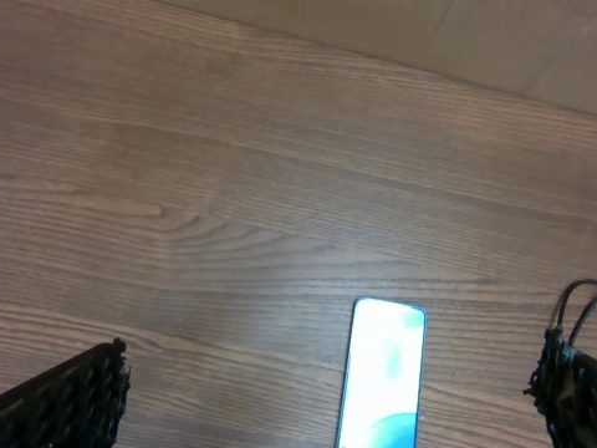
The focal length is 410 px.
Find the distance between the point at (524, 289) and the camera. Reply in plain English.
Approximately 442 mm.
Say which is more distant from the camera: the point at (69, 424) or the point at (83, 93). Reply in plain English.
The farther one is the point at (83, 93).
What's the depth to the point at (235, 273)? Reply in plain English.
Depth: 416 mm.
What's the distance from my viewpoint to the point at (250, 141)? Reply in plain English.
Maybe 463 mm.
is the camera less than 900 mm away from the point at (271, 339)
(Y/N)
Y
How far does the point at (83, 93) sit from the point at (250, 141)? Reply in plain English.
Approximately 191 mm.
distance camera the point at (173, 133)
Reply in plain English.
456 mm.
